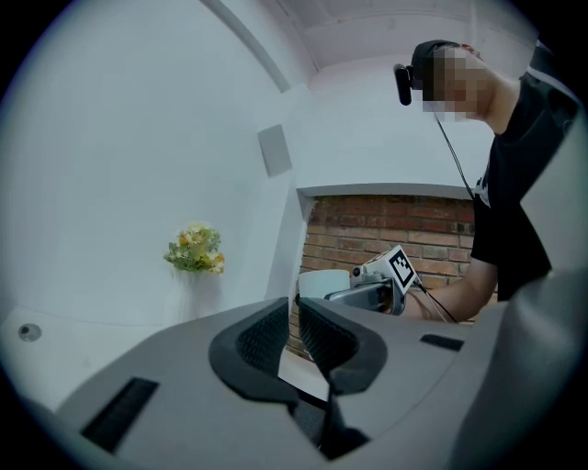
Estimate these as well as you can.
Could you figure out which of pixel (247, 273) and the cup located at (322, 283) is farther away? pixel (247, 273)
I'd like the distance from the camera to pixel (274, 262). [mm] 544 millimeters
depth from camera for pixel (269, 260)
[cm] 54.1 centimeters
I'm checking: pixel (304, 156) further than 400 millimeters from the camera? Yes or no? yes
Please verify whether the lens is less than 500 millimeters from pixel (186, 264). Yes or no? yes
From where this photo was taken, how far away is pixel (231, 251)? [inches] 21.0 inches
